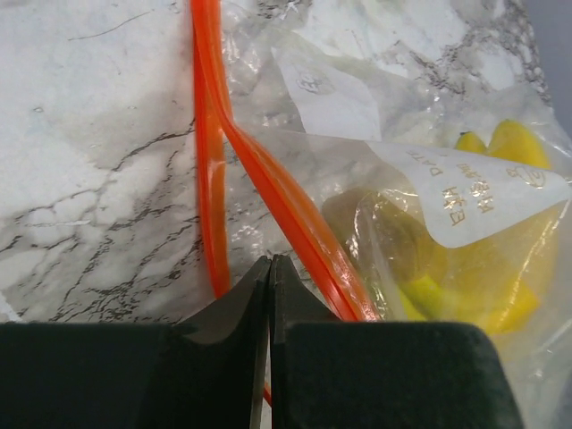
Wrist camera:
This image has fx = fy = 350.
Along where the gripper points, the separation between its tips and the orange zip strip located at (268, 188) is 9 millimetres.
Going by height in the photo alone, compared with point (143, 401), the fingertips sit higher.
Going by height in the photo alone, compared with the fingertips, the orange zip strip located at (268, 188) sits higher.
